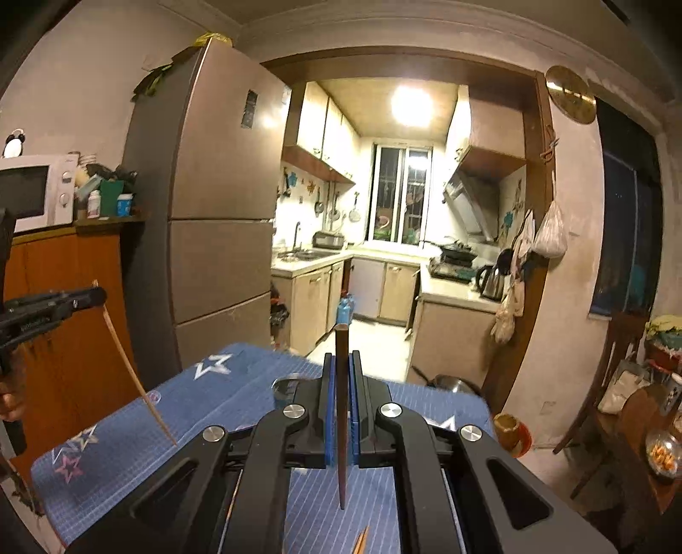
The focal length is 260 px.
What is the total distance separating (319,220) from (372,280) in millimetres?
1027

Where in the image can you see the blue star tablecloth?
(128,426)

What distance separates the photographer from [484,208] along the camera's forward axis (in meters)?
1.738

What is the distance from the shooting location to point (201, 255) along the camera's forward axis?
0.815 m

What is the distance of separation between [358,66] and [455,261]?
5.132ft

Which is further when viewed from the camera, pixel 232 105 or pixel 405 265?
pixel 405 265

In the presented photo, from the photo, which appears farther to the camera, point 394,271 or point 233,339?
point 394,271

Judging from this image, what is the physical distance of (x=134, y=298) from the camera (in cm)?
86.5

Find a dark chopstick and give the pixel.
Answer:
(341,426)

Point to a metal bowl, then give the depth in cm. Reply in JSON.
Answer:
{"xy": [452, 384], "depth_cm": 138.4}

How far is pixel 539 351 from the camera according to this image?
1.013 m

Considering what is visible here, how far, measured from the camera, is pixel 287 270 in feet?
5.394

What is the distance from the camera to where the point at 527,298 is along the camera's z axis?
1.061 m

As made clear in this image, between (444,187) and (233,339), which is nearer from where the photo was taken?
(233,339)

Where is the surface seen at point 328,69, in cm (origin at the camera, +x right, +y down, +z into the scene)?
(-6.9, -132.4, 115.8)

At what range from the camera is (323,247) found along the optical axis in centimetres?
309.1

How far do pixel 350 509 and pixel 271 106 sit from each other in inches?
52.87

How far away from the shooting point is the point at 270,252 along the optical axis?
1209 millimetres

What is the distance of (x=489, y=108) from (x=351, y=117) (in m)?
1.784

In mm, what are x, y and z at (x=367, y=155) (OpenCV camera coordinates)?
(358, -1746, 3083)

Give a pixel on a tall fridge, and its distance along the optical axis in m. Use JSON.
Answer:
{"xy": [222, 256], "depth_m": 0.910}
